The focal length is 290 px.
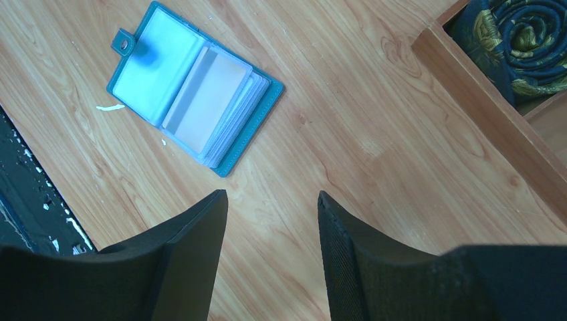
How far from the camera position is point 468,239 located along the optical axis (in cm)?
24.3

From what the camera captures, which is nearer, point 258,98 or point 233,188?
point 258,98

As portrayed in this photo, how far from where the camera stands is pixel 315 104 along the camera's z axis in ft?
0.856

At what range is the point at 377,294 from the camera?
0.178 ft

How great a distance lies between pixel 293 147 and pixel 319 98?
0.050 metres

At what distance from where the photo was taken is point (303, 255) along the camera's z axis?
27.0 cm

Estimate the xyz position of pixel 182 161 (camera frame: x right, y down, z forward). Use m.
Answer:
(-0.098, 0.003, 0.287)

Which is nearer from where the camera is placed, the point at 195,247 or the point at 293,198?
the point at 195,247

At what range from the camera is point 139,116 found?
0.286 m

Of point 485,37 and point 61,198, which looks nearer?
point 485,37

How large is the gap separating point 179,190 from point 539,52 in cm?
31.1

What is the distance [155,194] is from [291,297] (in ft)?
0.559

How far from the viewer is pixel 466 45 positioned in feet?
0.637

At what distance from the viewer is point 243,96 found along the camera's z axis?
0.823ft

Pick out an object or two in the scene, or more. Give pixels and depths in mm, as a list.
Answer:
- tray (495, 111): 198 mm

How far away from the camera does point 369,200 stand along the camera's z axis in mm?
256

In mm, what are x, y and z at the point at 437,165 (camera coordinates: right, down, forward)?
(134, 6, 245)

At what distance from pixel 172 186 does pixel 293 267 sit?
144 mm
